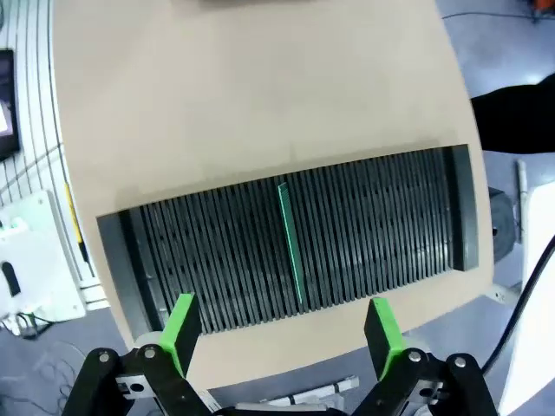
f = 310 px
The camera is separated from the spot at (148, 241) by 350 mm.
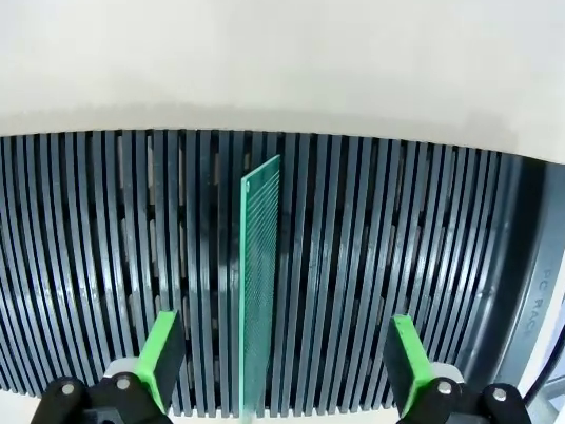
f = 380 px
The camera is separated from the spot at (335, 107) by 201 mm.
